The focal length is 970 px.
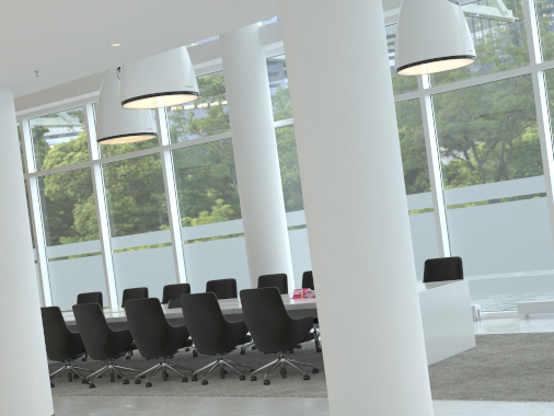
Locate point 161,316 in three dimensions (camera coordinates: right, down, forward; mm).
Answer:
(-1239, 1168, 10313)

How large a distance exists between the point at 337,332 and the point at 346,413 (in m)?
0.52

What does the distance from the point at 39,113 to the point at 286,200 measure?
5.37m

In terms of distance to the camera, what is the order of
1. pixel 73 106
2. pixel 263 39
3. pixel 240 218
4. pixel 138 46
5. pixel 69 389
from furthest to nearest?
pixel 73 106, pixel 240 218, pixel 263 39, pixel 69 389, pixel 138 46

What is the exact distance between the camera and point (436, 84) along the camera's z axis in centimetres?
1366

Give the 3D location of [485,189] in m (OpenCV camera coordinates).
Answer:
(2.78, -0.23, 13.30)

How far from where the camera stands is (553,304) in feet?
40.8

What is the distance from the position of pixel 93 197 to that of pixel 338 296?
1181cm

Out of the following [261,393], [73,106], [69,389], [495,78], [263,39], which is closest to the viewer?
[261,393]

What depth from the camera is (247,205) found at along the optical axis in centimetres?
1444

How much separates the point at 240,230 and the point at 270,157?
171cm

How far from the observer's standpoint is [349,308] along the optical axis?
607 centimetres

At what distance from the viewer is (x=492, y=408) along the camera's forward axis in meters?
7.20

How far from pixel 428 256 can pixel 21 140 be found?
8387mm

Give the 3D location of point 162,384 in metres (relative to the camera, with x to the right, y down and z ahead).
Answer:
(-1.24, 1.91, 10.38)

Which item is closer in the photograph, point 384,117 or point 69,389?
point 384,117

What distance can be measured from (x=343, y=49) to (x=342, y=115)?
0.40 m

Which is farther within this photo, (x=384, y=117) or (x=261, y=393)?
(x=261, y=393)

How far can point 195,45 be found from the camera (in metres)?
15.3

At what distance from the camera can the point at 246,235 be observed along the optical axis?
14510 mm

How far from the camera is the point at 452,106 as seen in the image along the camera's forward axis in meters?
13.5

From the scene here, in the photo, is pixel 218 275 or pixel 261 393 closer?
pixel 261 393

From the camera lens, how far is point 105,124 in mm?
13451
